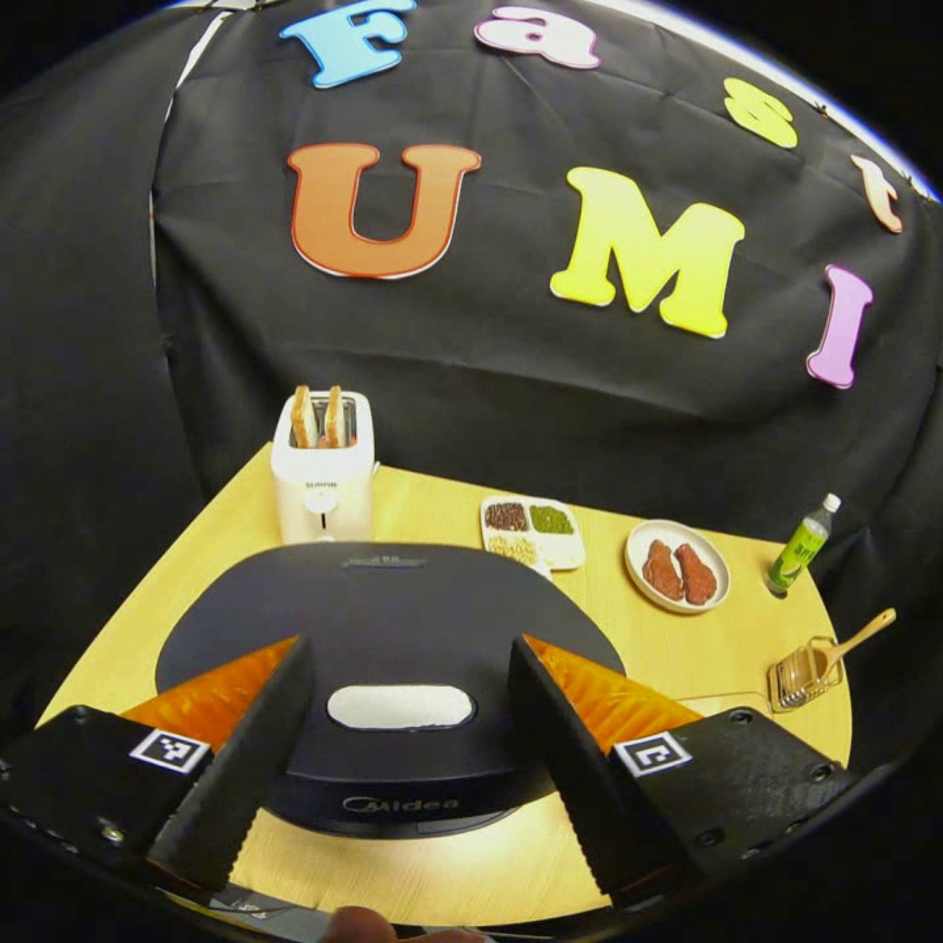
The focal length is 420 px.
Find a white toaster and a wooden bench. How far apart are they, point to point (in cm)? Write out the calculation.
White toaster: pixel (322, 472), depth ~ 43.1 cm
Wooden bench: pixel (705, 648), depth ~ 43.3 cm
Offset across the image ~ 56.1 cm
Depth offset = 43.3 - 43.1 = 0.2 cm
Straight-line distance = sqrt(offset across the image**2 + depth offset**2) = sqrt(56.1**2 + 0.2**2) = 56.1 cm
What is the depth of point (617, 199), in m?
0.477
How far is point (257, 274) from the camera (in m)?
0.613
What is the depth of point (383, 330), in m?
0.662
